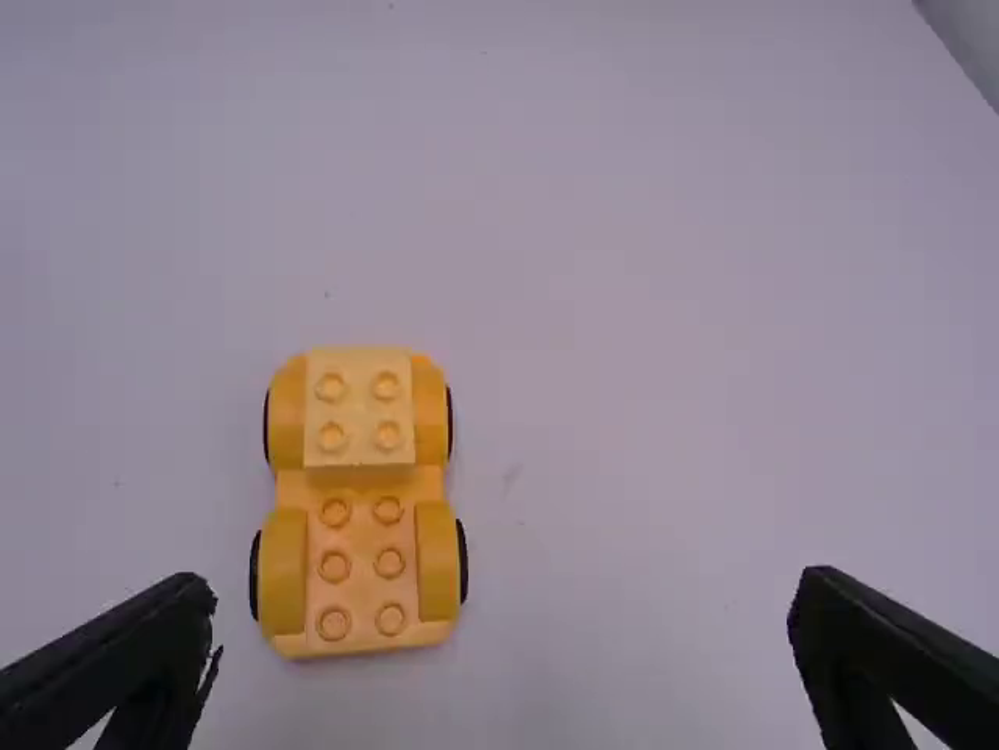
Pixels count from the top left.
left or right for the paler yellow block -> Left, I think.
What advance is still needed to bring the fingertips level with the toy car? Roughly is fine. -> About 86 mm, forward only.
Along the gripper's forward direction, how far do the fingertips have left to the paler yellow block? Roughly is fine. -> Estimated 91 mm.
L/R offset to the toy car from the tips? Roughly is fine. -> My estimate is 39 mm to the left.
